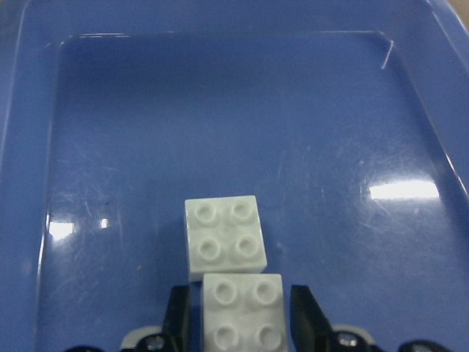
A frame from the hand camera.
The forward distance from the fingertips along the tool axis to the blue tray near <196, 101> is 6.2 cm.
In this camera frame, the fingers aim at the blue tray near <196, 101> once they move up.
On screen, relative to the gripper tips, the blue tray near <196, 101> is higher.
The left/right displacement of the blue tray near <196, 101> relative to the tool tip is 2.2 cm to the left.
